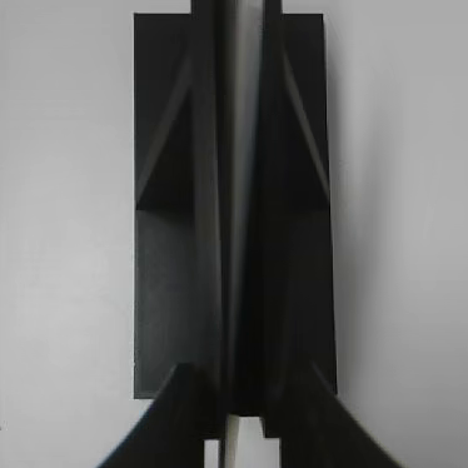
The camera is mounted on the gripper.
With a tolerance of 0.66 inches, is the gripper pointed at the knife holder at (169, 287)? (Y/N)
N
if the hand moves 7 inches straight ahead, does it still fall short of the knife holder at (169, 287)
(Y/N)
N
